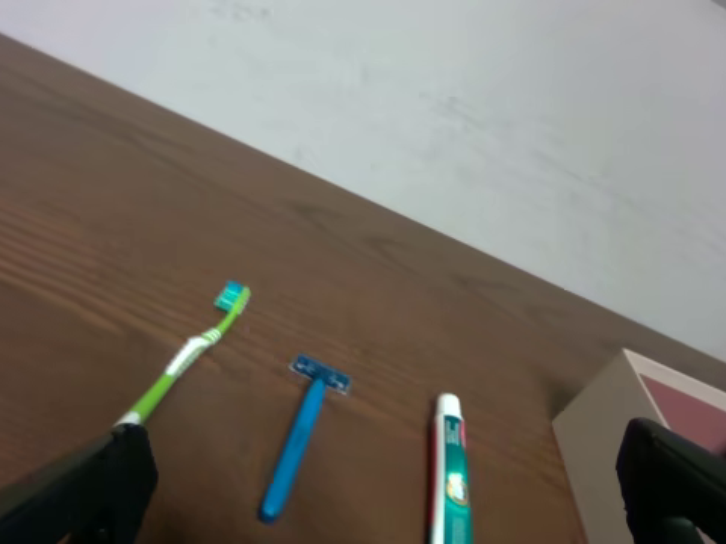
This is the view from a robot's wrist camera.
[request] With pixel x increasing to the right, is the image centre's x minus the green plastic toothbrush at pixel <235, 296>'s x-coordinate negative or positive?
[reply] positive
[request] The green plastic toothbrush at pixel <235, 296> gets reached by a sideways scan starting at the image centre if the scan goes which way, left or right?
[reply] left
